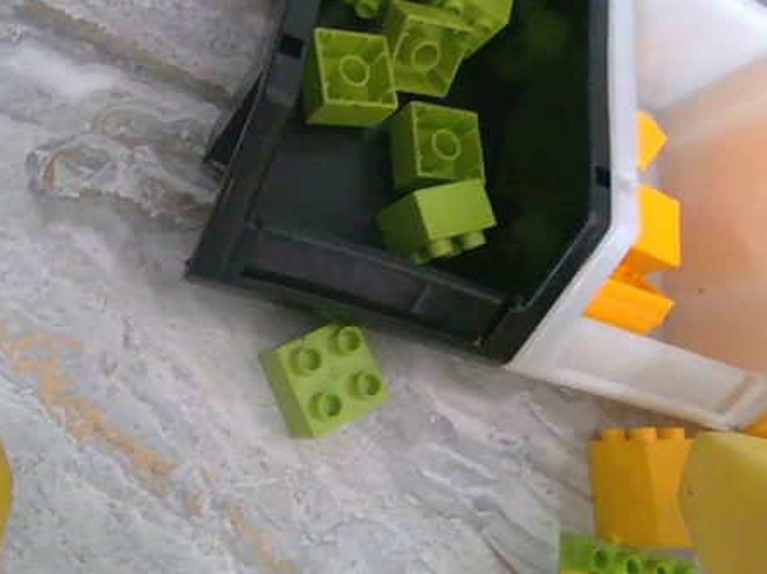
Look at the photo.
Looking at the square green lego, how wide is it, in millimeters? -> 35
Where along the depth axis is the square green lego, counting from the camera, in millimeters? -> 223
